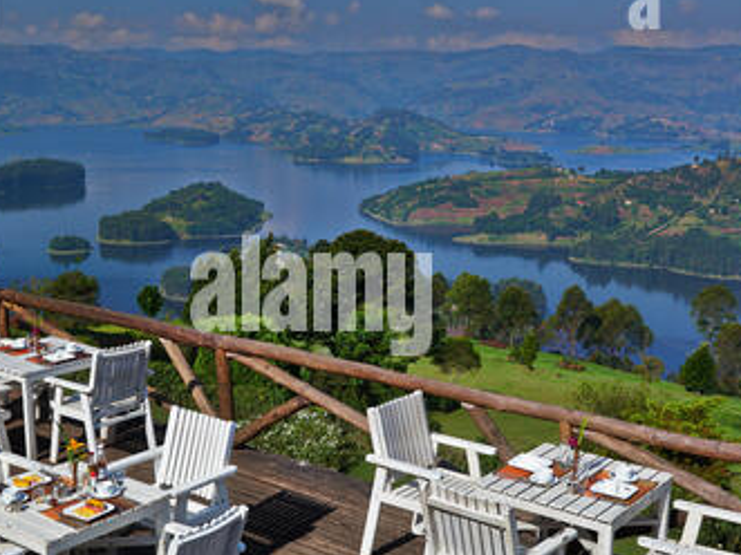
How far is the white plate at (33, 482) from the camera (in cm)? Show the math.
Edge pixels: (9, 484), (51, 478)
Physical span ≈ 18.3 cm
Span in pixels = √((51 − 9)² + (484 − 478)²) = 42 px
Focal length ≈ 890 px
Depth = focal length × physical span / span in pixels = 890 × 18.3 / 42 = 387.8 cm
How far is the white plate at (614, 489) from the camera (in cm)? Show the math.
Edge pixels: (593, 483), (635, 493)
Physical span ≈ 18.4 cm
Span in pixels = √((635 − 593)² + (493 − 483)²) = 43 px
Depth = focal length × physical span / span in pixels = 890 × 18.4 / 43 = 380.8 cm
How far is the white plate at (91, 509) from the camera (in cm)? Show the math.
Edge pixels: (66, 516), (112, 503)
Physical span ≈ 19.1 cm
Span in pixels = √((112 − 66)² + (516 − 503)²) = 48 px
Depth = focal length × physical span / span in pixels = 890 × 19.1 / 48 = 354.1 cm
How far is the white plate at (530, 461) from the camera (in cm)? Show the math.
Edge pixels: (511, 457), (551, 468)
Physical span ≈ 19.0 cm
Span in pixels = √((551 − 511)² + (468 − 457)²) = 41 px
Depth = focal length × physical span / span in pixels = 890 × 19.0 / 41 = 412.4 cm
